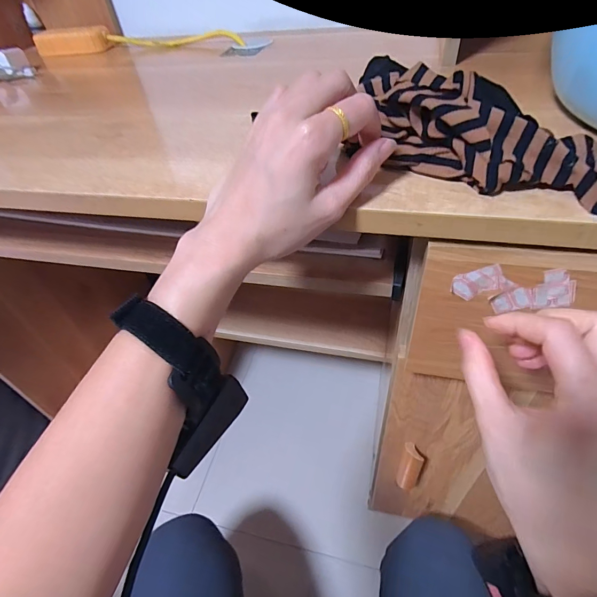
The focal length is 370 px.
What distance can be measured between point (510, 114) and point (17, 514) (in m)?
0.343

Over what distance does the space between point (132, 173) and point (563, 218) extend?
1.015ft

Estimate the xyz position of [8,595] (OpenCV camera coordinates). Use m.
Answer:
(-0.127, 0.131, 0.164)

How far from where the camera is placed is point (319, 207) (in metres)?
0.219

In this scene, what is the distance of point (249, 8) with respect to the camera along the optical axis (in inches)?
35.54

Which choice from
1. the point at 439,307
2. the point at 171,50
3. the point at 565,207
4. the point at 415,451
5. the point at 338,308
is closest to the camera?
the point at 565,207

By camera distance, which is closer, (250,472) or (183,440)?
(183,440)

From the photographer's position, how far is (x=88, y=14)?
2.219ft

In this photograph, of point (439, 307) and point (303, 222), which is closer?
point (303, 222)

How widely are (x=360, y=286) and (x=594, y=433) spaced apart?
0.208 meters

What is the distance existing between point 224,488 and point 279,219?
0.821m

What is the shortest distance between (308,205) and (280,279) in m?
0.153

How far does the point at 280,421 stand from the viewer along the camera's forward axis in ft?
2.960

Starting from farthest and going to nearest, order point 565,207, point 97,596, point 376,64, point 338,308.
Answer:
1. point 338,308
2. point 376,64
3. point 565,207
4. point 97,596

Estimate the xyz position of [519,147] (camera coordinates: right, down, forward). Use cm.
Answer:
(13.6, -9.4, 23.0)

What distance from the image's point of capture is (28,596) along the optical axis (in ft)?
0.546

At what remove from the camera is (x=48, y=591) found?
170 mm

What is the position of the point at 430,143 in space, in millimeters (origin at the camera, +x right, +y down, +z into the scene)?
(92, -108, 259)

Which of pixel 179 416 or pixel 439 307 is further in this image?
pixel 439 307

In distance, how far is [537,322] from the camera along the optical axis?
0.200 m

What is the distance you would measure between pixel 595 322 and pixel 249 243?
0.193 meters

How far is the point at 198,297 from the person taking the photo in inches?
8.37

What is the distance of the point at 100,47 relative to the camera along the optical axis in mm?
643
